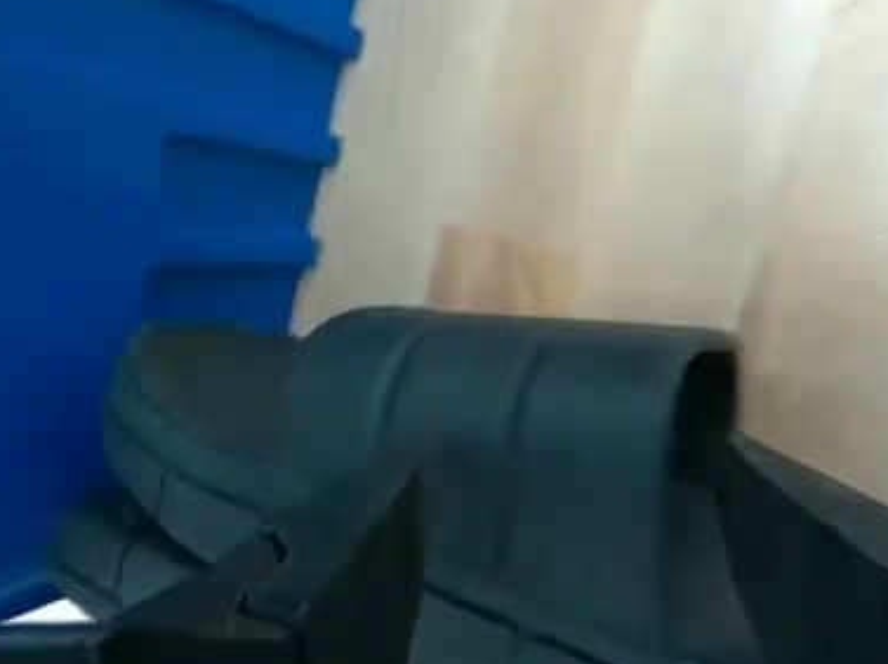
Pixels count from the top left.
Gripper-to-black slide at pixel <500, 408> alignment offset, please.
left: 0.011m / up: 0.003m
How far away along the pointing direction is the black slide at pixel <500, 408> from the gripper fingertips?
roughly 0.014m
